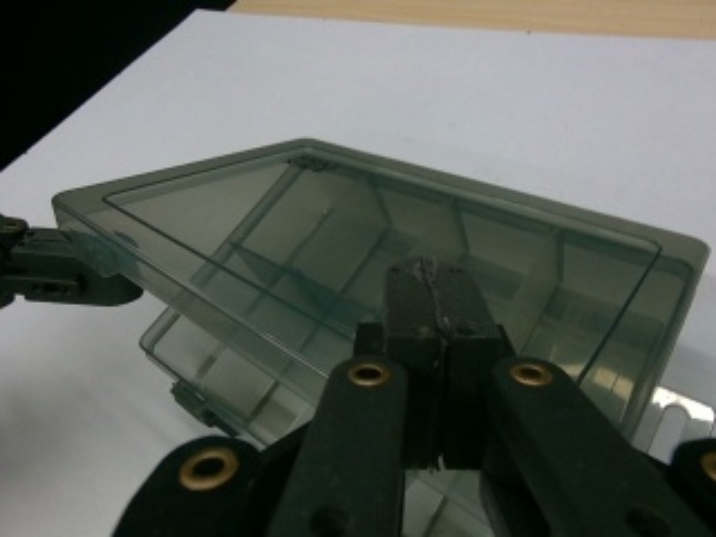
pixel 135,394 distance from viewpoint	265 millimeters.
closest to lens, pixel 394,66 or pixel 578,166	Pixel 578,166.
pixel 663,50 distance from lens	283 millimeters.
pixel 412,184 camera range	226 millimeters.
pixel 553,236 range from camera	189 millimeters.
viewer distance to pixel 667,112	255 millimeters.
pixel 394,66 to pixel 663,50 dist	179 millimeters.
